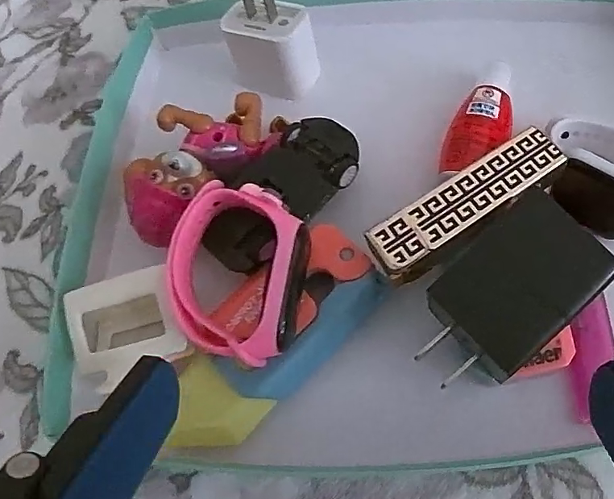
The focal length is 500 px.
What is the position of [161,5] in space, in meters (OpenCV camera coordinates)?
(-0.107, -0.167, 0.308)

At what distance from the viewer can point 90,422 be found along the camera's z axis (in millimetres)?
83

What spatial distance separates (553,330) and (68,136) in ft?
0.90

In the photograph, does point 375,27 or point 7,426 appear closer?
point 7,426

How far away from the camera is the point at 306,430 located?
18.2 centimetres

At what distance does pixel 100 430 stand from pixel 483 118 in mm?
184

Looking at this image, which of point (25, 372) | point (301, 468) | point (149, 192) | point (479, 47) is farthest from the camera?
point (479, 47)

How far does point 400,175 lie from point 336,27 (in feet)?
0.35

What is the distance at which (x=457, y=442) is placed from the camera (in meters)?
0.17

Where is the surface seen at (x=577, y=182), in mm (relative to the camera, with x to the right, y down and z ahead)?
(107, -26, 175)

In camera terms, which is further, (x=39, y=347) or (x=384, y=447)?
(x=39, y=347)

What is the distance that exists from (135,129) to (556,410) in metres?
0.24

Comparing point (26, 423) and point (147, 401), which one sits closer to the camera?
point (147, 401)

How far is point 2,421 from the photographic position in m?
0.21

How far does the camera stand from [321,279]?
0.18 metres

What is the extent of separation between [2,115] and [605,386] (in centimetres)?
37.0

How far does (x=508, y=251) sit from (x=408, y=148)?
9.4 cm

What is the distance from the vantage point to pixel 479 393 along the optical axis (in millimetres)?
174

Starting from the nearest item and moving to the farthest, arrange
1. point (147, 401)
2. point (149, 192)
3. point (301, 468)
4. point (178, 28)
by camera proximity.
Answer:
point (147, 401)
point (301, 468)
point (149, 192)
point (178, 28)

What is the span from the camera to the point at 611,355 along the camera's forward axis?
15.9 centimetres

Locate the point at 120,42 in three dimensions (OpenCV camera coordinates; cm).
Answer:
(-13.0, -13.6, 29.9)

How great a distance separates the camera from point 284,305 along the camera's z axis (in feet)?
0.53

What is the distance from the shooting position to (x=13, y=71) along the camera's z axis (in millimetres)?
313
